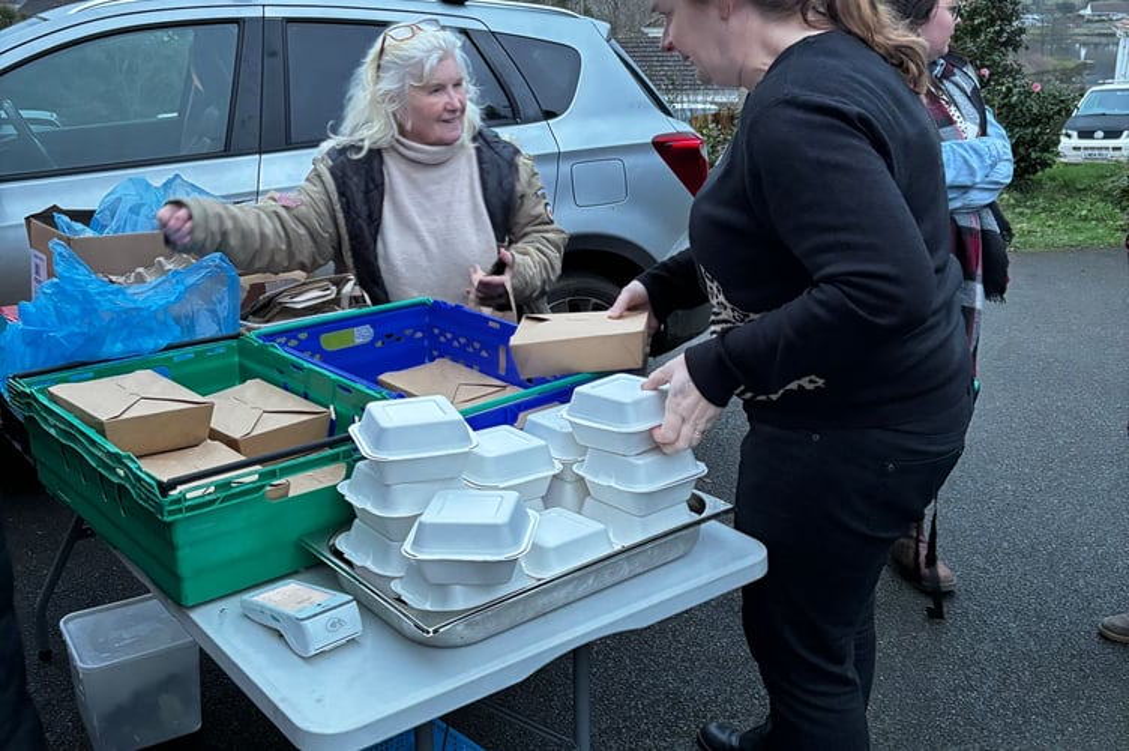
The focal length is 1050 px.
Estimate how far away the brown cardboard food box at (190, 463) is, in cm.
189.6
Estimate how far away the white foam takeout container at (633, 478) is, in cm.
165.6
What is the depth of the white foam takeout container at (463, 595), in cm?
146.1
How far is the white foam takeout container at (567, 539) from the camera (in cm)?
156.2
